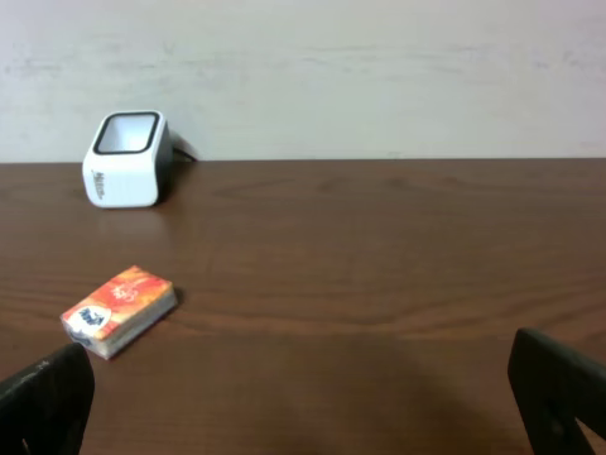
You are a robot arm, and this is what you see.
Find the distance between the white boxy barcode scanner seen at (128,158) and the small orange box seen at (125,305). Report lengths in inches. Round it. approximately 9 inches
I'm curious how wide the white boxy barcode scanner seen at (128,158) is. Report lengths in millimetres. approximately 105 millimetres
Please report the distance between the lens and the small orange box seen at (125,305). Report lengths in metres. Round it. approximately 0.31 metres
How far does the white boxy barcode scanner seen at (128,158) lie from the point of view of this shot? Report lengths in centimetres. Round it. approximately 48 centimetres
